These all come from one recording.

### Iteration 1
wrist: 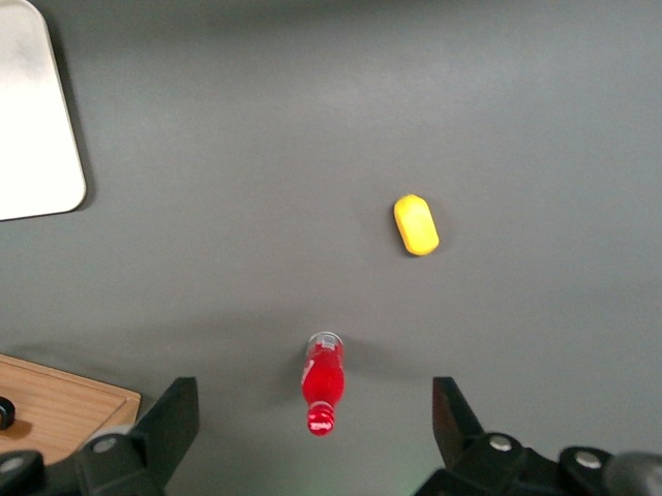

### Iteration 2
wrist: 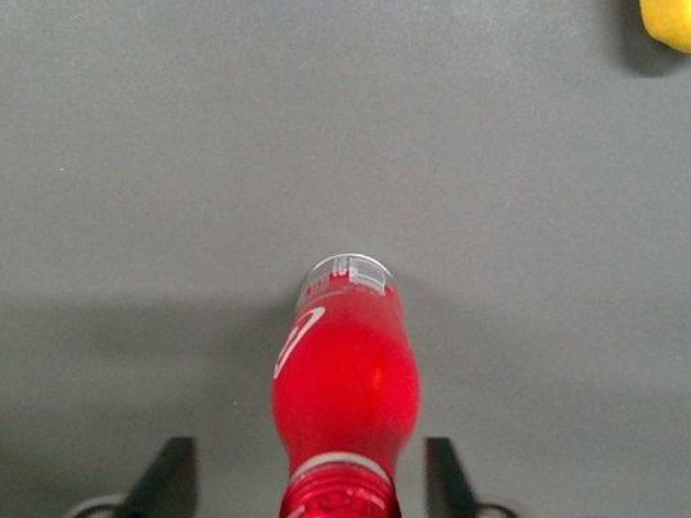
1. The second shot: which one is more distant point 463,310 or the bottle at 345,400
point 463,310
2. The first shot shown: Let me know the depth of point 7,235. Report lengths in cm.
54.0 cm

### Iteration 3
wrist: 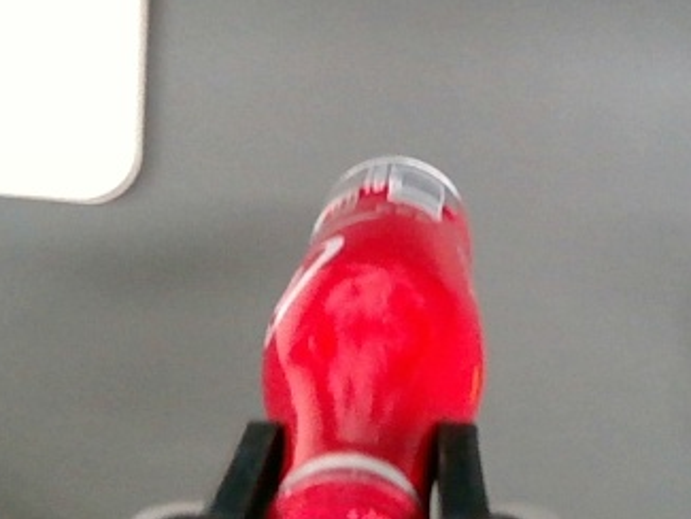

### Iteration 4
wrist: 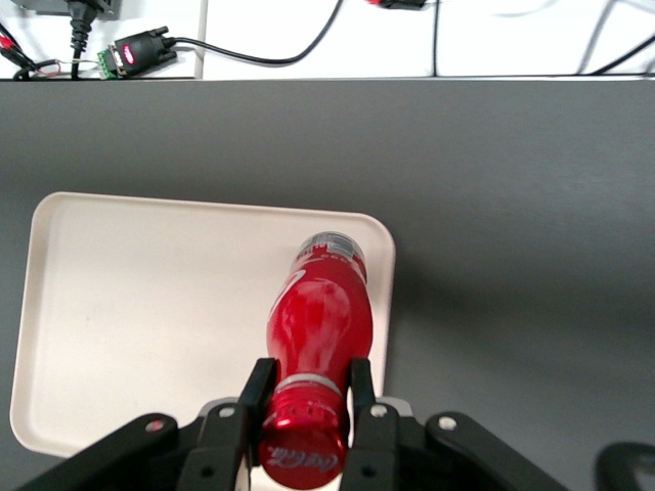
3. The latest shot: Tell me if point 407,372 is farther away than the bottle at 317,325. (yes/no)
yes

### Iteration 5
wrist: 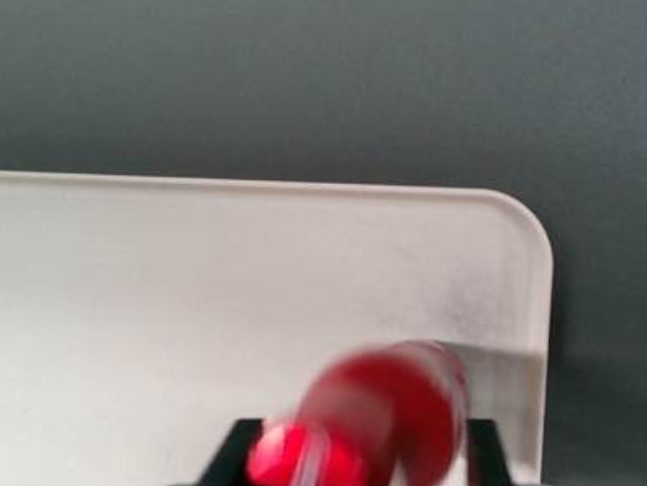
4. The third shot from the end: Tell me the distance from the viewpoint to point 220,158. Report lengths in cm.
50.9 cm
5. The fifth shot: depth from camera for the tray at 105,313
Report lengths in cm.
35.2 cm
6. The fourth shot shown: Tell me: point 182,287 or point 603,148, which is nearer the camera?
point 603,148
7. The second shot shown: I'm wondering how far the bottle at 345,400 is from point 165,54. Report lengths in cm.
19.0 cm
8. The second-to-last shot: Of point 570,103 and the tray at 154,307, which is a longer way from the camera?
the tray at 154,307
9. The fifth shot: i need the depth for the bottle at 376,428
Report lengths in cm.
14.4 cm
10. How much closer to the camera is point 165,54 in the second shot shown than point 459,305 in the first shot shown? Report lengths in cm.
31.5 cm
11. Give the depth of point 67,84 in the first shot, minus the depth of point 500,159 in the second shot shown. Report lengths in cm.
23.5 cm
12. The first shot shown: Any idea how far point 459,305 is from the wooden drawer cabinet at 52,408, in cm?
57.7 cm
